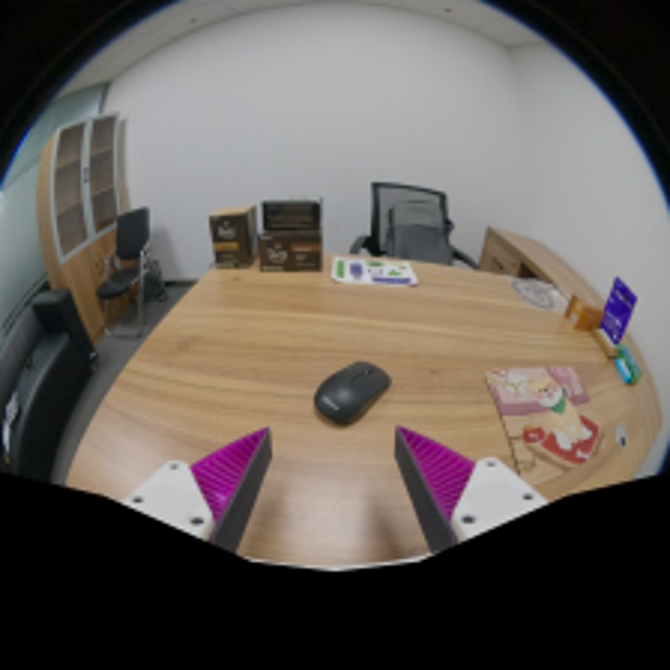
**Question:** Teleop here, how wide is the dark mouse so I can set the jaws (centimetres)? Leave out the unit.
**Answer:** 5.4

**Question:** What's the camera's distance to the dark mouse (centimetres)? Leave out the unit.
**Answer:** 29.6

